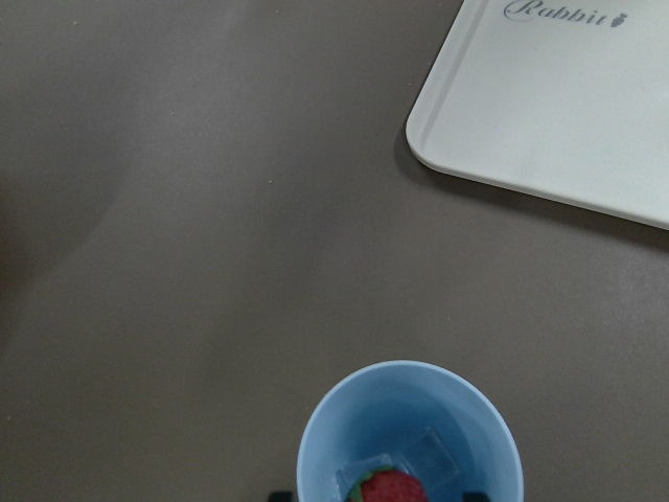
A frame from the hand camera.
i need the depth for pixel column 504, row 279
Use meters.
~0.281 m
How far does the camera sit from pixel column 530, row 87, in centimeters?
~34.1 cm
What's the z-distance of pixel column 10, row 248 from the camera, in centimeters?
~34.7 cm
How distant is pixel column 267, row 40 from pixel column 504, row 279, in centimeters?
~27.9 cm
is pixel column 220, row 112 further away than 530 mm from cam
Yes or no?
no
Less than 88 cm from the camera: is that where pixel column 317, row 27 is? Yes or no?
yes
